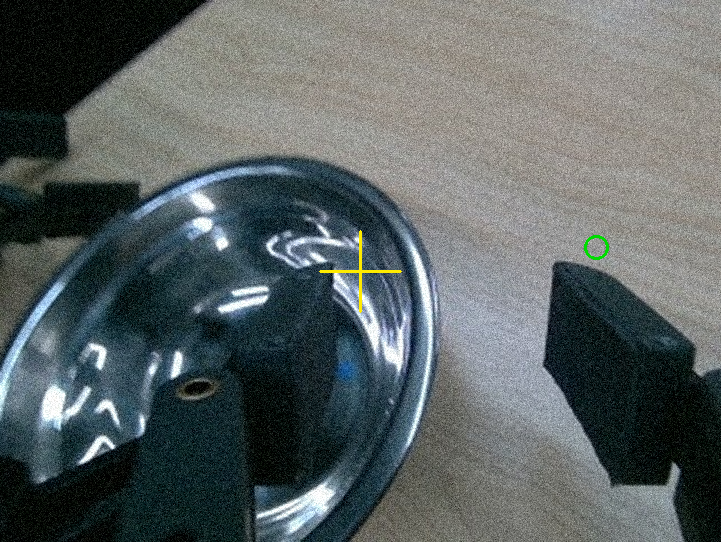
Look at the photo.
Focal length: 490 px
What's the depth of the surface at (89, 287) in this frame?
7.0 inches
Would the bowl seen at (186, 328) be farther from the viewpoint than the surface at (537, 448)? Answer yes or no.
yes
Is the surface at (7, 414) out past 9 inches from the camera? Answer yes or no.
no
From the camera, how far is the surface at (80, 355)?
6.8 inches
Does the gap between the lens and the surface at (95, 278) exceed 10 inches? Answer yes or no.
no
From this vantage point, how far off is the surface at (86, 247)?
6.9 inches
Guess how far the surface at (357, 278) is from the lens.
6.5 inches
